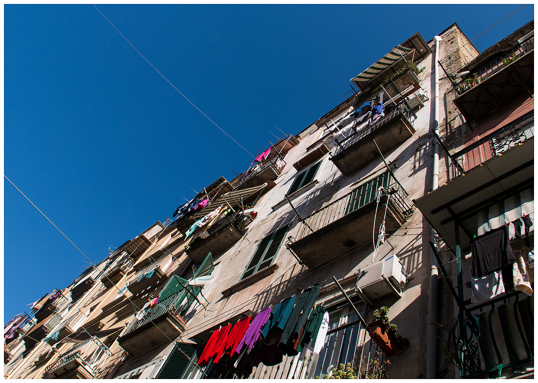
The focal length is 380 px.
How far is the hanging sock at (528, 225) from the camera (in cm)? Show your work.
Endpoints: (524, 215), (528, 235)
Physical size ≈ 30.2 cm
Size in the image = √((528 - 524)² + (235 - 215)²) = 20 px
Depth = focal length · physical size / size in the image = 380 · 30.2 / 20 = 573.8 cm
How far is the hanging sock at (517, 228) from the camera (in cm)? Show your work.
Endpoints: (516, 219), (520, 239)
Physical size ≈ 30.7 cm
Size in the image = √((520 - 516)² + (239 - 219)²) = 20 px
Depth = focal length · physical size / size in the image = 380 · 30.7 / 20 = 583.3 cm
